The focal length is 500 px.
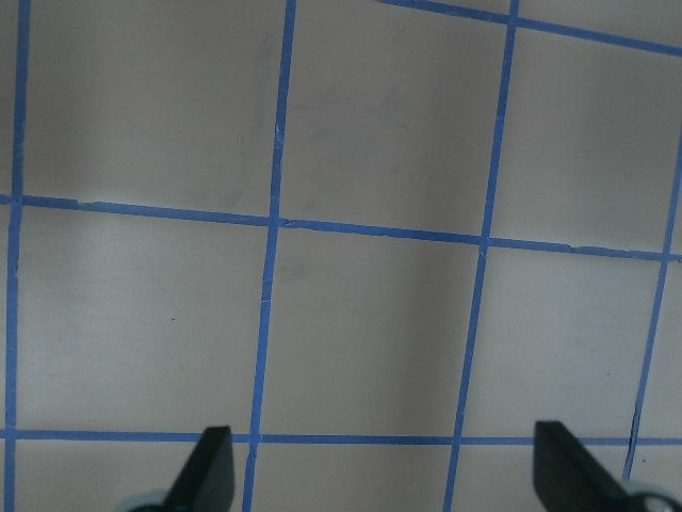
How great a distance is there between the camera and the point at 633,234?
1.908ft

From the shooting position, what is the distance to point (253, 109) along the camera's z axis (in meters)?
0.496

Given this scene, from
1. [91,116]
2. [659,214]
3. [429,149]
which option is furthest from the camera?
[659,214]

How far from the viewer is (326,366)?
1.781ft

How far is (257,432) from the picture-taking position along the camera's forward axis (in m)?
0.541

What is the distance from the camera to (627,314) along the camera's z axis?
594mm

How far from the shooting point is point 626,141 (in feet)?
1.853

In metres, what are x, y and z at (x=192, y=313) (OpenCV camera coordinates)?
(-0.156, 0.059, 0.512)

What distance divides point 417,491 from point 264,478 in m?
0.179

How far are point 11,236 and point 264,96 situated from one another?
0.280 meters

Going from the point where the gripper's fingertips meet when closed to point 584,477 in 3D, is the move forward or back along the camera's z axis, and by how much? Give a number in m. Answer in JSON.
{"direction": "back", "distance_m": 0.046}

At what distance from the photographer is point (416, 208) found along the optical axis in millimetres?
536

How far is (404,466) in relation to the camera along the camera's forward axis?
0.574m

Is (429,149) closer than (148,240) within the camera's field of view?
No

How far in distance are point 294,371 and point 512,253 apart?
0.907ft

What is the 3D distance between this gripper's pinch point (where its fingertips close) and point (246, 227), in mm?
377

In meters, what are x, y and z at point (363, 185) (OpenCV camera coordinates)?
(0.022, -0.075, 0.524)

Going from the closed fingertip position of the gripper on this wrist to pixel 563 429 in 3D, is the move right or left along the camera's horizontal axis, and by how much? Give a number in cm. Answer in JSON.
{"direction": "right", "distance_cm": 4.9}

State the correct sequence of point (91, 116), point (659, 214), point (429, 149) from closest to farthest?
point (91, 116) < point (429, 149) < point (659, 214)

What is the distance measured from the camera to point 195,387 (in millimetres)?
523

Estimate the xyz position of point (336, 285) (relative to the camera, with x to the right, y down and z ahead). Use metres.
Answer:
(-0.008, 0.031, 0.533)

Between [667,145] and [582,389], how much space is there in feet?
0.997

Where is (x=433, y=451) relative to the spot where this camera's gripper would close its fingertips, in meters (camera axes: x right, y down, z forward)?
(0.093, 0.170, 0.418)

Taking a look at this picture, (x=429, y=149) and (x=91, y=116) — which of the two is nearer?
(x=91, y=116)

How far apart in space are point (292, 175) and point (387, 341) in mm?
209

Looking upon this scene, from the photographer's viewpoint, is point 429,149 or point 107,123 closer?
point 107,123

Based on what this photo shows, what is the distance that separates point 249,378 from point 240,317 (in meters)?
0.068
